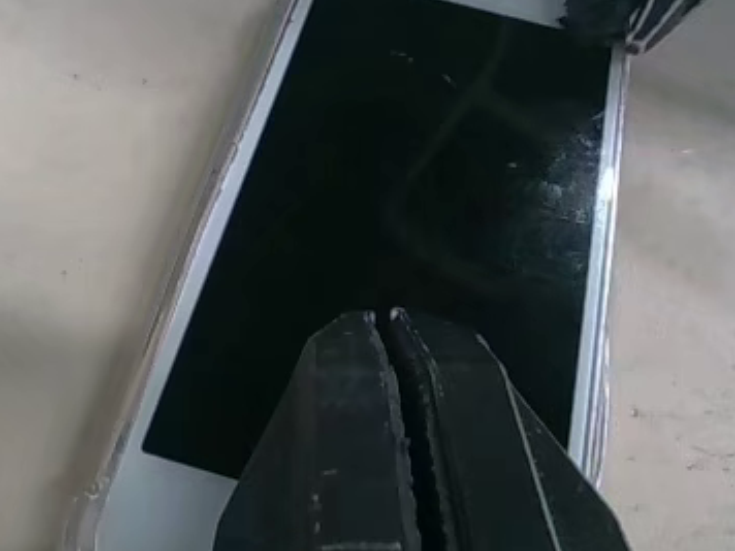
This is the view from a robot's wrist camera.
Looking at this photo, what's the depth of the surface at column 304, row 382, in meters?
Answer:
0.077 meters
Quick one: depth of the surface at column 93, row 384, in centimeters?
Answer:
10.5 centimeters
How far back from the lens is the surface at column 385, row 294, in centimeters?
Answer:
11.3 centimeters
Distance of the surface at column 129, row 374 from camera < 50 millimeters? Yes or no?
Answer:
no
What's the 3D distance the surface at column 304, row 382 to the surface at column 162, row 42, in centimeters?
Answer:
8.7 centimeters
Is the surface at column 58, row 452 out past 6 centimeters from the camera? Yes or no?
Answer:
yes
